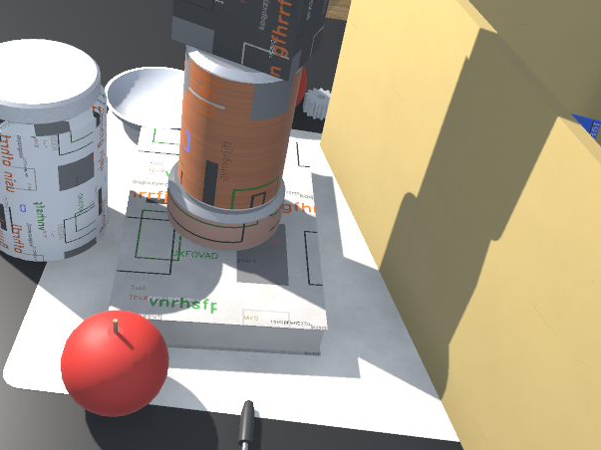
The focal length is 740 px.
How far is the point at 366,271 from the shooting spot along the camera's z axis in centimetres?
57.7

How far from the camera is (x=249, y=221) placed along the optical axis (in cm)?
51.0

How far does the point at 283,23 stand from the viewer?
16.26 inches

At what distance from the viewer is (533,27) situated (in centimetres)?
65.4

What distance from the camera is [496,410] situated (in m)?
0.43

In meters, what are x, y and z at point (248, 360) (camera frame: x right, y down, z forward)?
(-0.035, 0.091, 0.496)

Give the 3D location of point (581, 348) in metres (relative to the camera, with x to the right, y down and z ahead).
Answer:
(0.135, 0.059, 0.357)

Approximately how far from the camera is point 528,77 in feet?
1.27

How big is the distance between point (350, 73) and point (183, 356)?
27.0 centimetres

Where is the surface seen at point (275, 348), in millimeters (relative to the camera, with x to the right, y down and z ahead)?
(-17, 84, 504)

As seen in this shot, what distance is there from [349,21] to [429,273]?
22.8cm

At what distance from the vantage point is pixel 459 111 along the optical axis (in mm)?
448

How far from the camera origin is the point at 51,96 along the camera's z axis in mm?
451

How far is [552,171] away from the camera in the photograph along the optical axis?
1.209 feet

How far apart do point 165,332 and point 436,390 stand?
18.6cm

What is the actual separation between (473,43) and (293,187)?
0.692 feet
